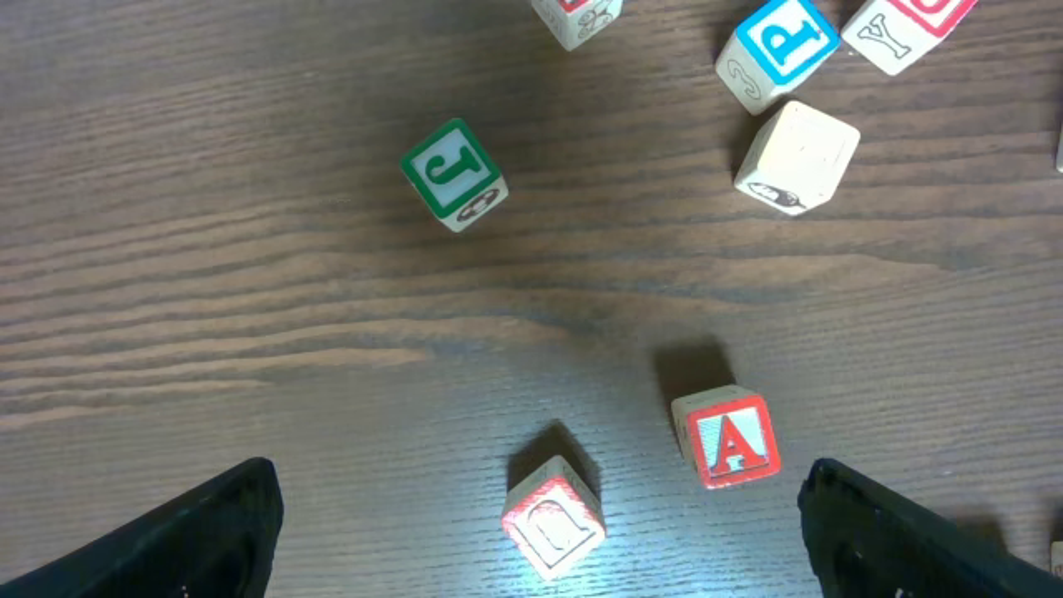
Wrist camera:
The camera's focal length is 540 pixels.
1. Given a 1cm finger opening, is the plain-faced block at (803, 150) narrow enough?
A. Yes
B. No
B
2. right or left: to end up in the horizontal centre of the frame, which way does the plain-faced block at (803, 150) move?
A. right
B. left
B
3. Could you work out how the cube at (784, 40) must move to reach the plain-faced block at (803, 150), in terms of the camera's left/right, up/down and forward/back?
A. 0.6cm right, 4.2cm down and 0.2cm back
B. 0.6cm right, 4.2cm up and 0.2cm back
A
